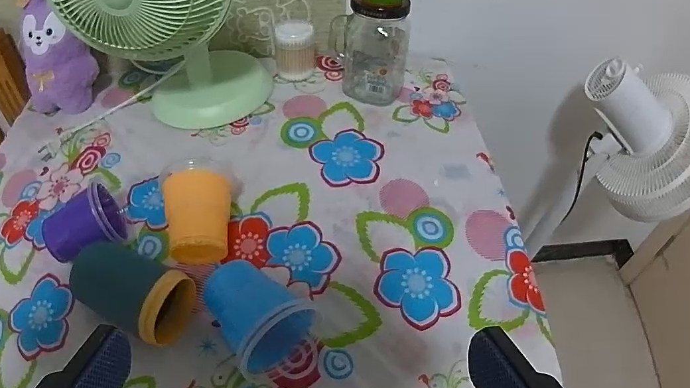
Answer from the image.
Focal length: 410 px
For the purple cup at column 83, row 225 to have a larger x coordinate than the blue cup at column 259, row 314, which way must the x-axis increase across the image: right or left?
left
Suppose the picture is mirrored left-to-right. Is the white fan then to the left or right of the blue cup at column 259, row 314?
left
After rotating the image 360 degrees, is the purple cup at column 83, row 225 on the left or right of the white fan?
left
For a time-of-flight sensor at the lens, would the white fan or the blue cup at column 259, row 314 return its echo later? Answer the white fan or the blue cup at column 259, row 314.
the white fan
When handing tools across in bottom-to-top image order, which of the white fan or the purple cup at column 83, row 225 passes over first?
the purple cup
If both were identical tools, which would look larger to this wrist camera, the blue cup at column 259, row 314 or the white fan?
the blue cup
